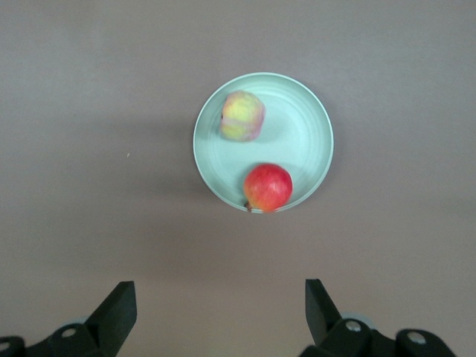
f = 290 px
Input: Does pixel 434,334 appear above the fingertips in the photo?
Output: no
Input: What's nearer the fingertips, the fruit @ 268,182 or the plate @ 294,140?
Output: fruit
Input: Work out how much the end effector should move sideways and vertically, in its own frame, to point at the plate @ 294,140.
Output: 0.104 m to the right / 0.087 m up
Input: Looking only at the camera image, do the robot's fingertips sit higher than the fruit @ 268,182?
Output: no
